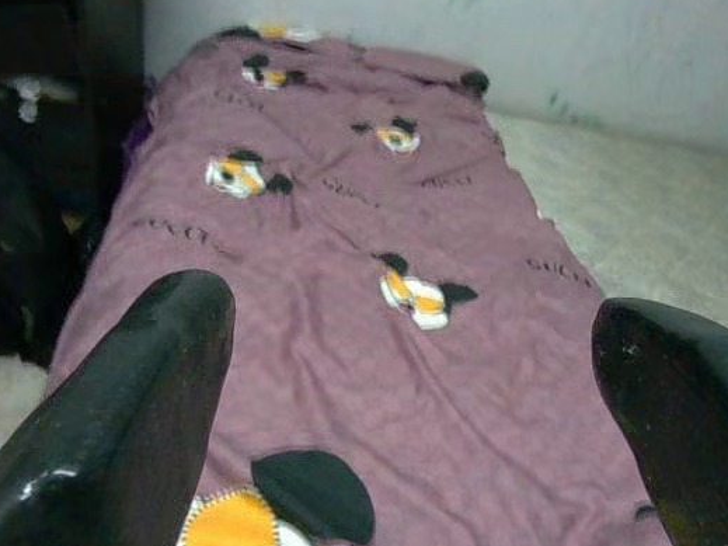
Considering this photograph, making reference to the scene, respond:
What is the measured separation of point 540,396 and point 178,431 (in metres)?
0.56

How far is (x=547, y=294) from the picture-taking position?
741 mm

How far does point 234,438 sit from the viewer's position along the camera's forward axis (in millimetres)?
480

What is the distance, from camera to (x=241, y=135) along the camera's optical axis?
36.50 inches

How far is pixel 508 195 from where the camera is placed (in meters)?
0.95

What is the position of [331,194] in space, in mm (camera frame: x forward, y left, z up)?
(843, 47, 116)

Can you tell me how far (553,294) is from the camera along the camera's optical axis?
2.437 feet

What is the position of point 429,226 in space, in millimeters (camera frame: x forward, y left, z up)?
(829, -96, 67)

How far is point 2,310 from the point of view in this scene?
96.2cm

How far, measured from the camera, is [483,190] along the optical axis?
3.105 feet

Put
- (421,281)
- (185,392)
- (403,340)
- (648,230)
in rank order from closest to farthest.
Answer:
(185,392) < (403,340) < (421,281) < (648,230)

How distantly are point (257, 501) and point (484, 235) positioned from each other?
526 mm

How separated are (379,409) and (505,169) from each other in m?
0.64

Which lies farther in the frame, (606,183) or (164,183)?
(606,183)

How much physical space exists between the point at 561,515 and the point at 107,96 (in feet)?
3.33

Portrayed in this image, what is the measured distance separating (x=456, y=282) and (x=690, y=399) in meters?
0.66

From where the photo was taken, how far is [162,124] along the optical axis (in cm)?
98.1

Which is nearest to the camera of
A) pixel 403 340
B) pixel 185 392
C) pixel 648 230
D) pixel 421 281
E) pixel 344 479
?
pixel 185 392

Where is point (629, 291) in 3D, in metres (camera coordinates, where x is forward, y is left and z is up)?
(0.839, -0.394, -0.027)

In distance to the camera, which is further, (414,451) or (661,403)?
(414,451)

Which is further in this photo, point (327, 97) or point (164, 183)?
point (327, 97)

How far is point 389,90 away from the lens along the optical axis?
3.930 ft

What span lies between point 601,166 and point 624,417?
1.30 m
